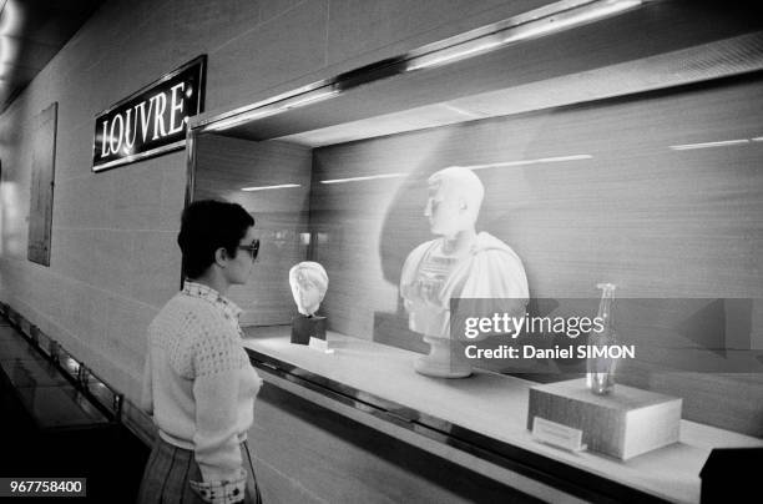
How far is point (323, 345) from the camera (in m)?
2.123
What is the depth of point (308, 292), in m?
2.258
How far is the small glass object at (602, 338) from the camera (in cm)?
128.0
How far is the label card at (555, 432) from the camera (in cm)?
117.5
